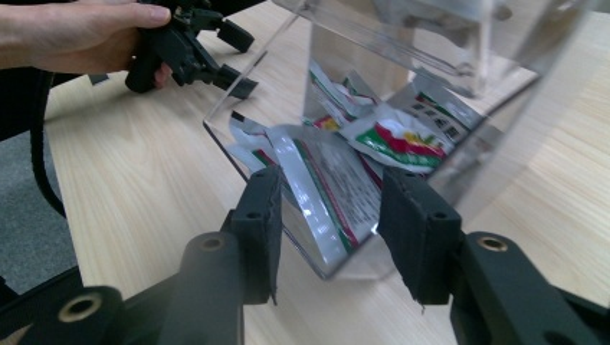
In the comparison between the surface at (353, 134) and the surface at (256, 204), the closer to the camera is the surface at (256, 204).
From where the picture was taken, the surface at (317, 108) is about 23.0 cm away.
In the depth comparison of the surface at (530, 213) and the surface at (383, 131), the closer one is the surface at (383, 131).
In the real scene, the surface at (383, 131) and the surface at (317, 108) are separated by 6.4 cm, point to point.
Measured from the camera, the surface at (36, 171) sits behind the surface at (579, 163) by 12.6 cm.
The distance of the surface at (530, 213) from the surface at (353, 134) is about 14.2 cm.
